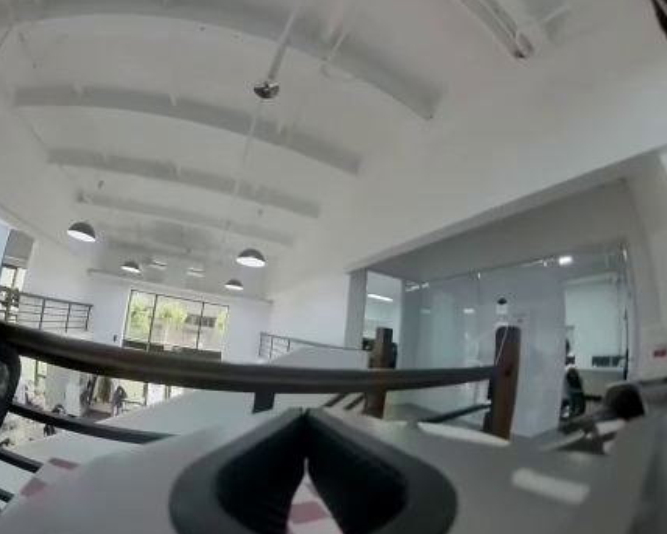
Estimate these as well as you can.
Relative to the camera, the spot at (515, 329) sits at a depth of 1.4 metres.
The scene depth at the spot at (393, 83) is 2.1 metres.
The z-distance from the camera to the spot at (189, 257) is 5.1 metres.
The image puts the spot at (343, 251) at a depth of 3.6 metres.
The estimated depth of the spot at (91, 385) from the camera is 3.3 metres.
Measured from the camera, the spot at (150, 210) is 4.1 metres away.
